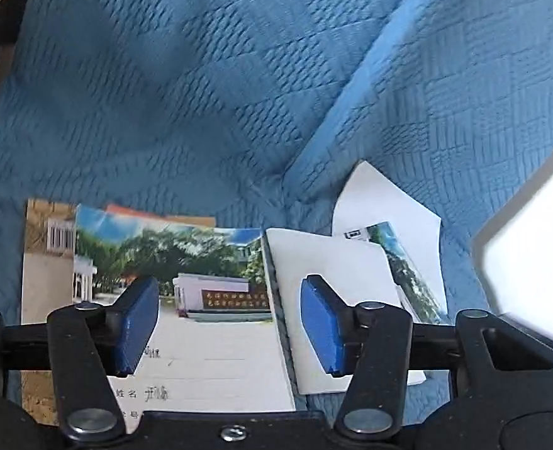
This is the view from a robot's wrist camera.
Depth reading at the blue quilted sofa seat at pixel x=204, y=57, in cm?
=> 47.9
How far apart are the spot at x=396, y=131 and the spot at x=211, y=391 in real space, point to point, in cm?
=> 37.6
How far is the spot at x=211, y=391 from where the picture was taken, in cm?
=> 34.3
